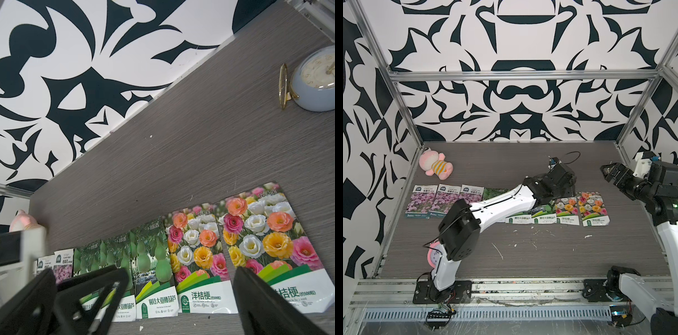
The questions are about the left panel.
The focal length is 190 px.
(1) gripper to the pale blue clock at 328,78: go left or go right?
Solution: right
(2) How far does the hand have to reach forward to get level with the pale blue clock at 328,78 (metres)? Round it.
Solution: 0.24
